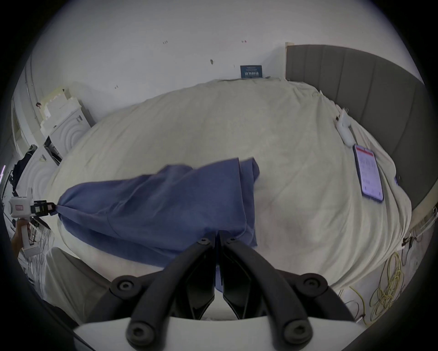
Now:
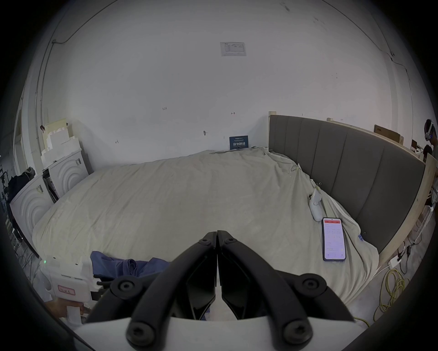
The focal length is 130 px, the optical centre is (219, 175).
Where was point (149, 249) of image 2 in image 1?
[135, 168]
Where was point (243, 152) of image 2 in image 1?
[256, 79]
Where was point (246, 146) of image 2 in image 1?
[260, 76]
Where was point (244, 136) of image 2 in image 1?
[257, 66]
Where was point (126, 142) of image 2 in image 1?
[126, 84]
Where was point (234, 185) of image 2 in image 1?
[245, 100]
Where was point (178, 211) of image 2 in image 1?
[175, 125]
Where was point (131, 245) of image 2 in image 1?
[117, 168]
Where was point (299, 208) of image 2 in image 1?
[325, 127]
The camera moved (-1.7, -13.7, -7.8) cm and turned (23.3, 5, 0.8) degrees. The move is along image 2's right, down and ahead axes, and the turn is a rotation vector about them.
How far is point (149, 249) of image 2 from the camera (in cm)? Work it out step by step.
Match in image 1: (135, 168)
Lens distortion: too large to triangulate
Depth by eye ≈ 32.8 cm
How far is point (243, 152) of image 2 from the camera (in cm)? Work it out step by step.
Match in image 1: (256, 79)
Lens distortion: too large to triangulate
Depth by eye ≈ 104.3 cm
